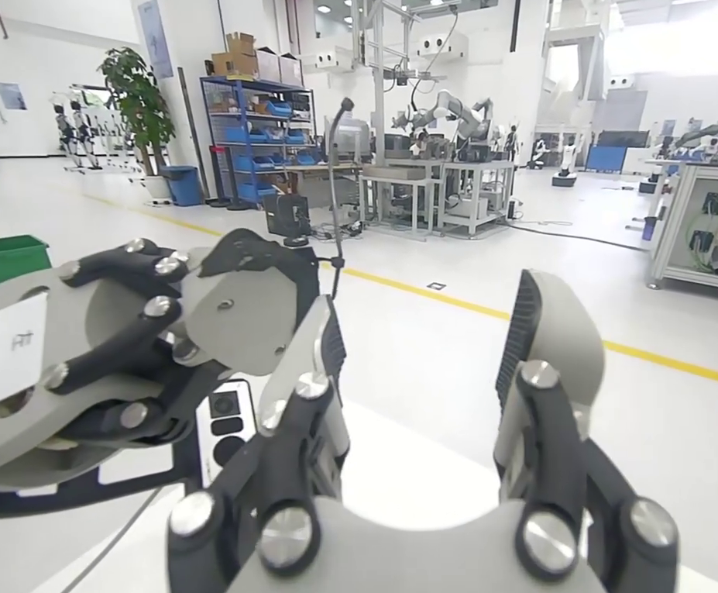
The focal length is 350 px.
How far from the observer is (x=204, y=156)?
14.921 ft

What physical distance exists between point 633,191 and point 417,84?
13.521ft

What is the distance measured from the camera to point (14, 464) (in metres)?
0.14

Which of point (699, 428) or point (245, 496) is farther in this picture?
point (699, 428)

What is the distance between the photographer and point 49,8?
5721 millimetres

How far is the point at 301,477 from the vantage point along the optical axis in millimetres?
70

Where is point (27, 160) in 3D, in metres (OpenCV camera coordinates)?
(-4.751, -2.015, 6.099)

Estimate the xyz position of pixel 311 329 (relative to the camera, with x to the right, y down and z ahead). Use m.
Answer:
(-0.013, 0.010, 0.112)

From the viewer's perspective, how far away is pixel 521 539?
53 millimetres

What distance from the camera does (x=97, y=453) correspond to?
0.15 m

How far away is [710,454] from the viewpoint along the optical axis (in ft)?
3.43

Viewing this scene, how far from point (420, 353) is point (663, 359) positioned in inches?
49.65

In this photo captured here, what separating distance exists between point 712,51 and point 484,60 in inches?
128.17

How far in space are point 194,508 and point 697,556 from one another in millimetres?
1374

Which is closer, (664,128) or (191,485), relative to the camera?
(191,485)

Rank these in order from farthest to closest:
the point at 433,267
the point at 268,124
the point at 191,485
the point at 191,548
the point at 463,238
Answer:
the point at 268,124, the point at 463,238, the point at 433,267, the point at 191,485, the point at 191,548

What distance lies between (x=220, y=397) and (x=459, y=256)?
3.10 meters

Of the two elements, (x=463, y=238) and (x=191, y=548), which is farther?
(x=463, y=238)

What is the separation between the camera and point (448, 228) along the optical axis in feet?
13.08

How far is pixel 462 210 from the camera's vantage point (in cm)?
379.8

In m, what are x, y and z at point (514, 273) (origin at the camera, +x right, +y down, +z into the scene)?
(1.319, -0.198, 2.702)

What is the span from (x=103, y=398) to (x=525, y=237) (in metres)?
4.05

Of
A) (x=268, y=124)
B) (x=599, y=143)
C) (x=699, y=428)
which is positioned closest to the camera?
(x=699, y=428)
